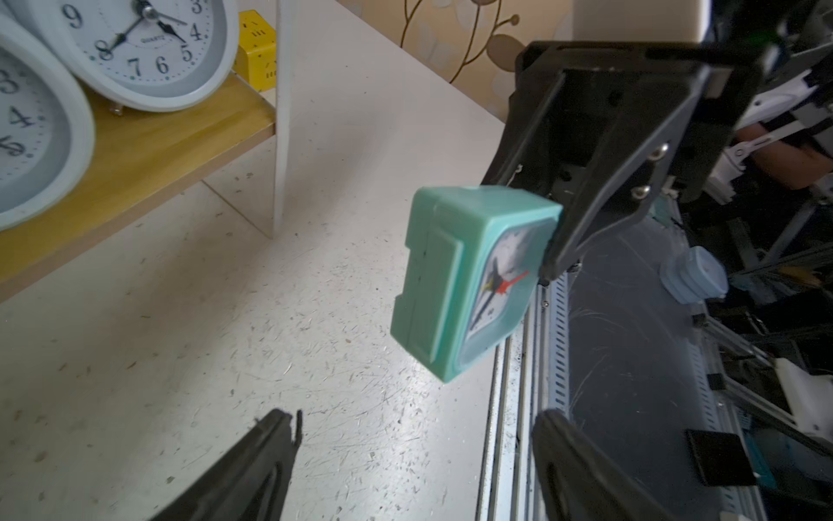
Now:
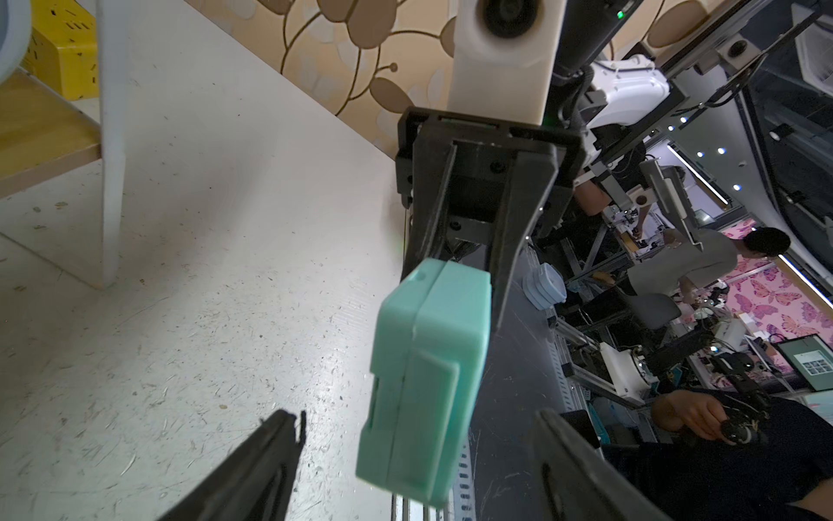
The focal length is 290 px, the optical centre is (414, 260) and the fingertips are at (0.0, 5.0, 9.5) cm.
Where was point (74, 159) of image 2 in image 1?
[260, 135]
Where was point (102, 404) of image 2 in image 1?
[273, 322]
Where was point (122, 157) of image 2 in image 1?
[288, 132]
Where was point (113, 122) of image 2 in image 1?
[283, 103]
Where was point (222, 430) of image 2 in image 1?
[347, 358]
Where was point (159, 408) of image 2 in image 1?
[306, 332]
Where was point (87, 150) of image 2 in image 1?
[267, 128]
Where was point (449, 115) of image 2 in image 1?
[573, 45]
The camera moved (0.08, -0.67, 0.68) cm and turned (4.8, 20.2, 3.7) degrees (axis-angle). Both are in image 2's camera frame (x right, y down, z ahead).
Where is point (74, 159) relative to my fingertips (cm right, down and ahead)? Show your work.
In image 1: (260, 135)
Lens distortion: small
With the camera's turn undone = (260, 135) rotated by (-4.8, -20.2, -3.7) degrees = (90, 145)
Shift in x = 90 - 74 = 16 px
Pixels from centre = 90 - 414 = -324 px
Depth = (focal length × move right - pixels from centre × move ahead) / shift = (290 × 0.08 - (-324) × 0.68) / 16 = (23.2 - (-220.32)) / 16 = 243.52 / 16 = 15.2 cm
Right of the camera ≈ -17.9 cm
Down from the camera ≈ -5.0 cm
From the fingertips = (right, down, depth) - fingertips = (-17.9, -5.0, 15.2) - (0.0, 5.0, 9.5) = (-17.9, -10.0, 5.7) cm
If I closed now, would that point be between the fingertips? no
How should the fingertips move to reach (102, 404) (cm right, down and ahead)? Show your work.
In image 1: (273, 322)
Lens distortion: small, but non-square pixels can throw off triangulation
Depth ≈ 21.2 cm
Right of the camera ≈ -22.9 cm
Down from the camera ≈ 9.9 cm
From the fingertips = (right, down, depth) - fingertips = (-22.9, 9.9, 21.2) - (0.0, 5.0, 9.5) = (-22.9, 4.9, 11.7) cm
If I closed now, would that point be between the fingertips? no
